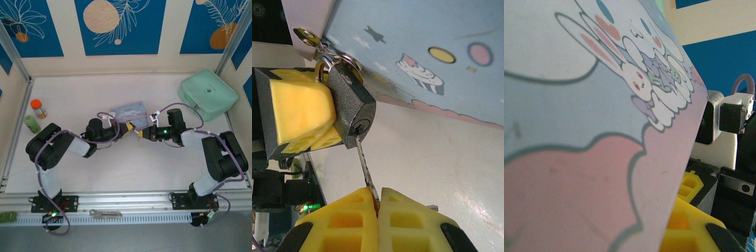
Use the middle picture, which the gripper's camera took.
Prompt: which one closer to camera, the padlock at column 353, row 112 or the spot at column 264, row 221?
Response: That would be the padlock at column 353, row 112.

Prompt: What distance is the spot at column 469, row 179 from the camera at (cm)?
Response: Estimated at 15.0cm.

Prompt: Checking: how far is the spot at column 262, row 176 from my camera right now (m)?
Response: 0.445m from the camera.

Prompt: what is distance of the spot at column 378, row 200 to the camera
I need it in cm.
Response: About 7.9cm from the camera.

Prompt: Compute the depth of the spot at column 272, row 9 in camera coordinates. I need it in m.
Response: 0.143m.

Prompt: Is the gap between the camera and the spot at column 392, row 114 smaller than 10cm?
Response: no

